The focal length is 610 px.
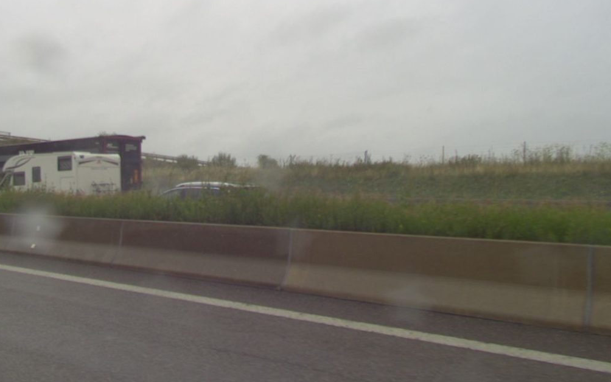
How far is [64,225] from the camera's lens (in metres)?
11.1

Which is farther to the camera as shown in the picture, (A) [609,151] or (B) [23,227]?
(A) [609,151]

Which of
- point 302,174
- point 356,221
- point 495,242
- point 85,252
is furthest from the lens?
point 302,174

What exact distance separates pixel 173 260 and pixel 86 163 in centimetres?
1449

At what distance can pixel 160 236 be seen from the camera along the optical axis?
9.74m

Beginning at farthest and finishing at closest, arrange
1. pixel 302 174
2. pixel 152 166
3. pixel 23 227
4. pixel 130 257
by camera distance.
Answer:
pixel 302 174 → pixel 152 166 → pixel 23 227 → pixel 130 257

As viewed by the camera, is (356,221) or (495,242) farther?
(356,221)

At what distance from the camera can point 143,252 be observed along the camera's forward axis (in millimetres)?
9862

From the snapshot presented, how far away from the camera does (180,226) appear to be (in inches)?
399

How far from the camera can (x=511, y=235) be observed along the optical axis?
7456 mm

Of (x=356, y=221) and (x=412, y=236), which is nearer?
(x=412, y=236)

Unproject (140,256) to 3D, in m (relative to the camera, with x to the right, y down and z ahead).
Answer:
(-2.74, 1.06, 9.86)

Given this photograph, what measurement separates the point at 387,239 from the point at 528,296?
1.79 meters

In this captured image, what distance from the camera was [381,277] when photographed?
752 centimetres

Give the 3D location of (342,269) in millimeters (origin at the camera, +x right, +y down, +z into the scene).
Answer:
(437, 966, 7885)

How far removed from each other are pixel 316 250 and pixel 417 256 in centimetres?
135

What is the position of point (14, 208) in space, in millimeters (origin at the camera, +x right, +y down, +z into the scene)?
(-6389, 387, 12582)

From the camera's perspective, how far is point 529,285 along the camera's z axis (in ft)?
22.1

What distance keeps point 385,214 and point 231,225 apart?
2.86m

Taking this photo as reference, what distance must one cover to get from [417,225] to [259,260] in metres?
2.18

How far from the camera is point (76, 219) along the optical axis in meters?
11.1

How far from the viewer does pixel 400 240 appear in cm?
764

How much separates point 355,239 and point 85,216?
5.81 m
